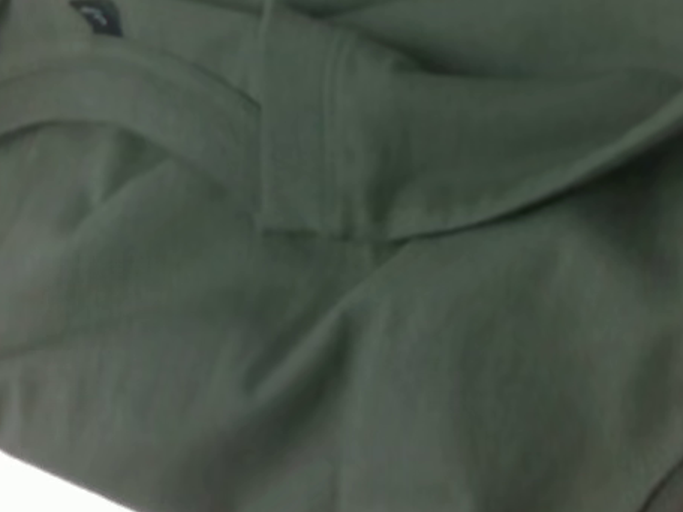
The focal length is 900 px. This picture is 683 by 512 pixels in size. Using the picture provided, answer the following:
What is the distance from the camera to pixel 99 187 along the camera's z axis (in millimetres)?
310

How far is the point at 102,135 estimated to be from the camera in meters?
0.316

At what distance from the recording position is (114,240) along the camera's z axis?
294 mm

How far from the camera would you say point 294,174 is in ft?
0.894

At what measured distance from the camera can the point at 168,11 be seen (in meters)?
0.310

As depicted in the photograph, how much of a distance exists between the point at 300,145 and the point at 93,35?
10.3 centimetres

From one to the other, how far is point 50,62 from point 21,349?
0.105 m

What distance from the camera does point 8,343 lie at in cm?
31.0

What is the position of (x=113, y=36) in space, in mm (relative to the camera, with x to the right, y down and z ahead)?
(-81, -77, 320)

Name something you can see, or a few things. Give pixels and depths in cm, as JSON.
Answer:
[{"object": "small dark label", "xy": [96, 15], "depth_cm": 32.6}]

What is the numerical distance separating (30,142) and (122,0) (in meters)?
0.062

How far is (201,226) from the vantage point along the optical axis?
289 millimetres

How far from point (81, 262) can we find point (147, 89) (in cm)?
6.2

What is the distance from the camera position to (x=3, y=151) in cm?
33.9

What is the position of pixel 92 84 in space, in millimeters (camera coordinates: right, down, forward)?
(-88, -60, 319)
